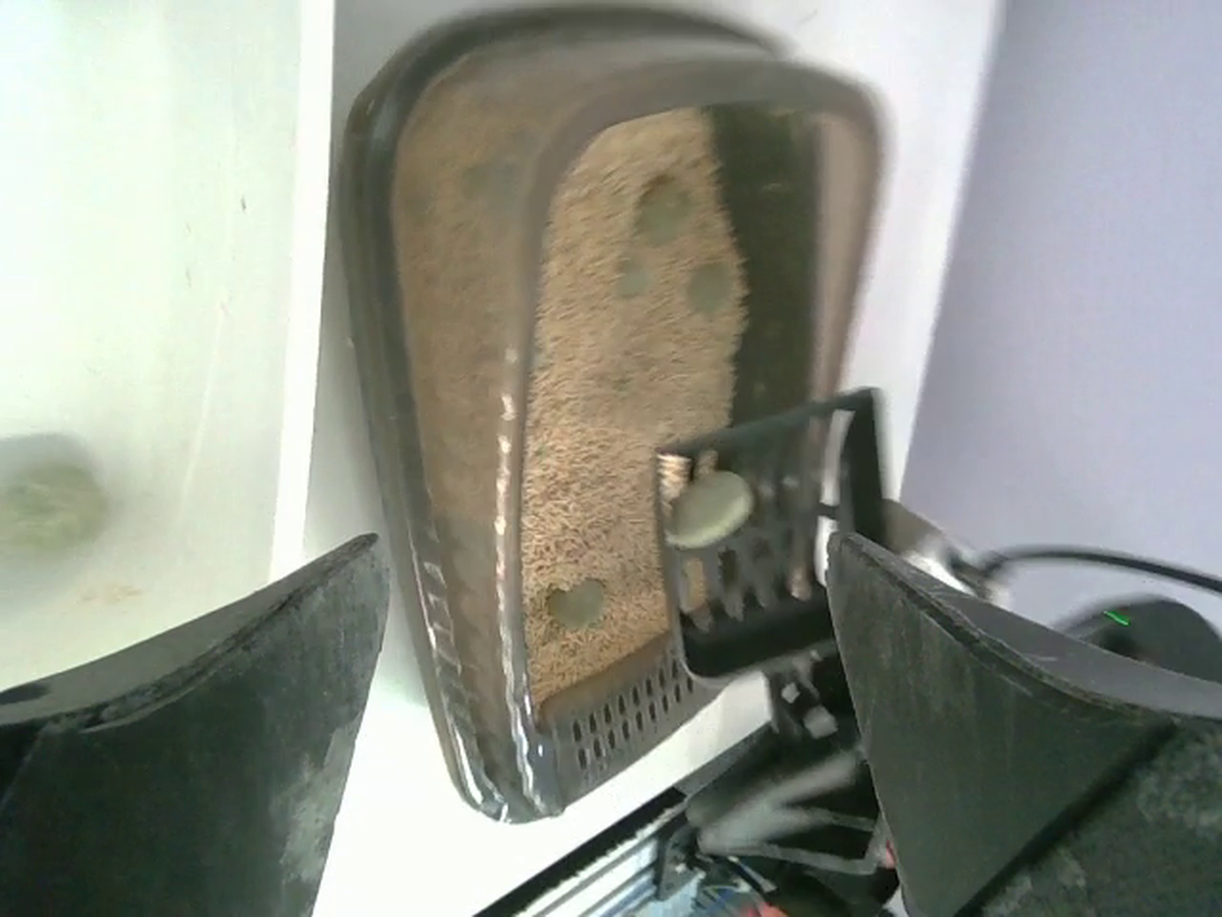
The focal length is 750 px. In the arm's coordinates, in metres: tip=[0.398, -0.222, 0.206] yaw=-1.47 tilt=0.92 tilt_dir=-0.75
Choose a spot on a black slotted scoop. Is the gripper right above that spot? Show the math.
Black slotted scoop: pixel (745, 511)
Where the gripper would land: (252, 395)
Error right in the picture ~ 0.139 m
Error up in the picture ~ -0.050 m
Picture right, in the arm's axes = (cos(yaw), sin(yaw)) = (cos(-1.47), sin(-1.47)) = (0.101, -0.995)
Picture up, in the arm's axes = (-sin(yaw), cos(yaw)) = (0.995, 0.101)
Move = error right * picture right + error up * picture up = 0.139 * (0.101, -0.995) + (-0.050) * (0.995, 0.101) = (-0.036, -0.143) m
Target = tip + move = (0.398, -0.222) + (-0.036, -0.143) = (0.362, -0.365) m
Length of the move = sqrt((-0.036)**2 + (-0.143)**2) = 0.147 m
Lined up (within 0.02 m)? 0.147 >= 0.02, so no
